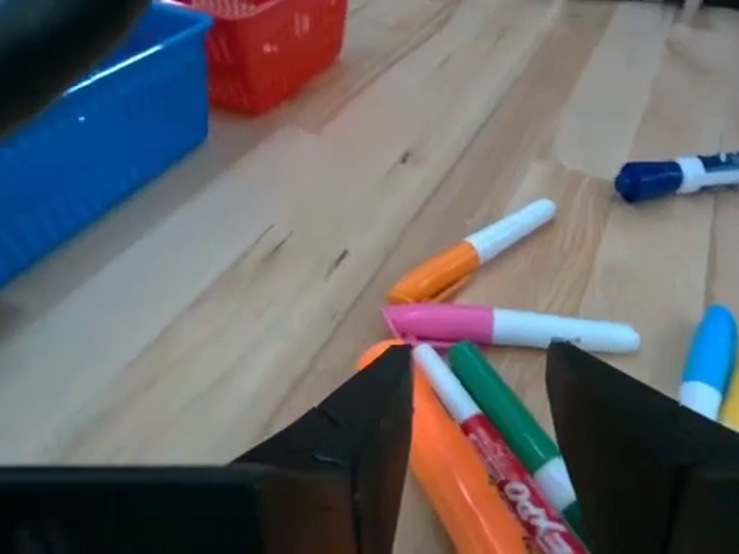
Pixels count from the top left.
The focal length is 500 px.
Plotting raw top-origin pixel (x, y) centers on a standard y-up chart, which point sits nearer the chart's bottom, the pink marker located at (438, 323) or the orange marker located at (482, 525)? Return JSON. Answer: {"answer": "the pink marker"}
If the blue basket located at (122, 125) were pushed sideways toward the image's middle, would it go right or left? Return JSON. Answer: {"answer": "right"}
